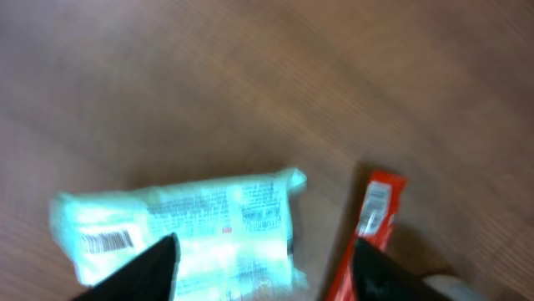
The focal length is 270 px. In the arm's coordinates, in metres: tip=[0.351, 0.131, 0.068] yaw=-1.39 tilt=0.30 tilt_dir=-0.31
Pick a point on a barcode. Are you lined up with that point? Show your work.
Barcode: pixel (101, 242)
Spot straight below the gripper: (249, 193)
Gap right in the image ~ -0.078 m
Gap up in the image ~ -0.021 m
Image right, in the arm's axes = (cos(yaw), sin(yaw)) = (cos(-1.39), sin(-1.39)) = (0.180, -0.984)
Image up, in the arm's axes = (-sin(yaw), cos(yaw)) = (0.984, 0.180)
Move = gap right * image right + gap up * image up = -0.078 * (0.180, -0.984) + (-0.021) * (0.984, 0.180) = (-0.035, 0.073) m
Goal = tip + move = (0.351, 0.131) + (-0.035, 0.073) = (0.316, 0.204) m
Distance to move = sqrt((-0.035)**2 + 0.073**2) = 0.081 m
Lined up (within 0.02 m)? 0.081 >= 0.02, so no
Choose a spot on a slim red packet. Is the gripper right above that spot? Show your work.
Slim red packet: pixel (386, 184)
Spot straight below the gripper: (249, 193)
Gap right in the image ~ 0.089 m
Gap up in the image ~ 0.000 m
Image right, in the arm's axes = (cos(yaw), sin(yaw)) = (cos(-1.39), sin(-1.39)) = (0.180, -0.984)
Image up, in the arm's axes = (-sin(yaw), cos(yaw)) = (0.984, 0.180)
Move = gap right * image right + gap up * image up = 0.089 * (0.180, -0.984) + 0.000 * (0.984, 0.180) = (0.016, -0.088) m
Goal = tip + move = (0.351, 0.131) + (0.016, -0.088) = (0.367, 0.043) m
Distance to move = sqrt(0.016**2 + (-0.088)**2) = 0.089 m
Lined up (within 0.02 m)? 0.089 >= 0.02, so no
